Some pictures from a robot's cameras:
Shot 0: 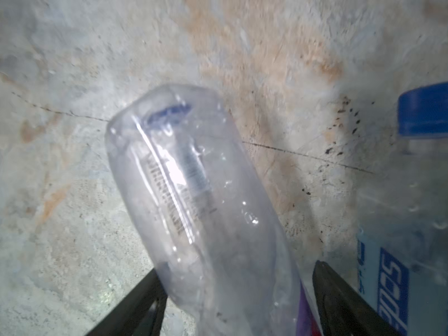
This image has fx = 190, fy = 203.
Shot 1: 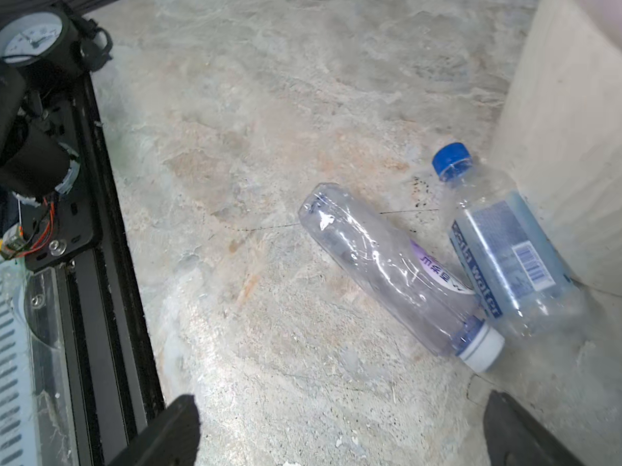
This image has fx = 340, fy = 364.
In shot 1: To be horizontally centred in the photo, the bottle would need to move left.
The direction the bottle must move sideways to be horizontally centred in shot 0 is left.
